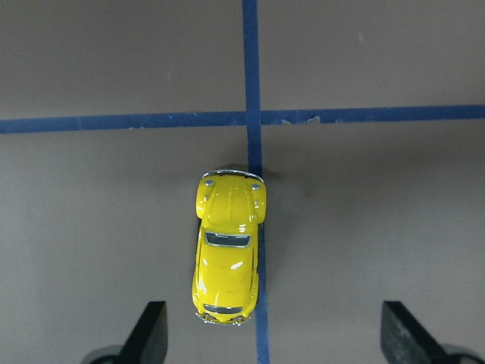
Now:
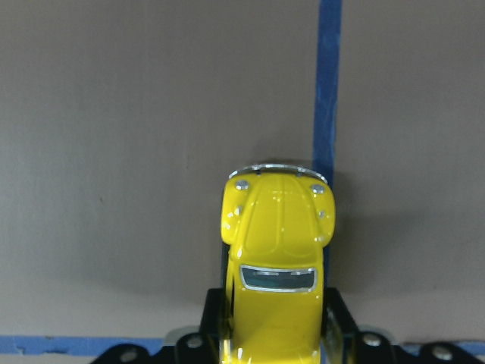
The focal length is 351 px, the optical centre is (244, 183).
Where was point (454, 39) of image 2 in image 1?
[335, 241]
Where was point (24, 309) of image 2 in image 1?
out of view
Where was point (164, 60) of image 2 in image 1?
[164, 261]
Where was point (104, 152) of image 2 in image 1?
[132, 312]
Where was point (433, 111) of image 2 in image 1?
[326, 281]
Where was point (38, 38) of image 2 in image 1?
[90, 253]
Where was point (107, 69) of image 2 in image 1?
[131, 268]
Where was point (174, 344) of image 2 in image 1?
on the gripper
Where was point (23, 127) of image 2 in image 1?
[84, 301]
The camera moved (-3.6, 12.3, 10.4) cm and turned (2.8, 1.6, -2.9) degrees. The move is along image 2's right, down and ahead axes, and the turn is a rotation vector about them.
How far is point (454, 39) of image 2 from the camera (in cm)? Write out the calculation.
Same point in image 1: (335, 241)
Lens distortion: small
Corrected for the turn = (335, 241) rotated by (-2.8, -1.6, 2.9) degrees = (322, 263)
Shift in y = 263 − 39 = 224 px
Pixels from centre = 263 − 183 = 80 px
Depth = (focal length × move down − pixels from centre × move ahead) ÷ shift = (351 × 12.3 − 80 × 10.4) ÷ 224 = (4317.3 − 832) ÷ 224 = 3485.3 ÷ 224 = 15.6 cm
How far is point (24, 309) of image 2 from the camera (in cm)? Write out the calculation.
Same point in image 1: out of view, so can't triangulate
Estimated depth ≈ 17.1 cm
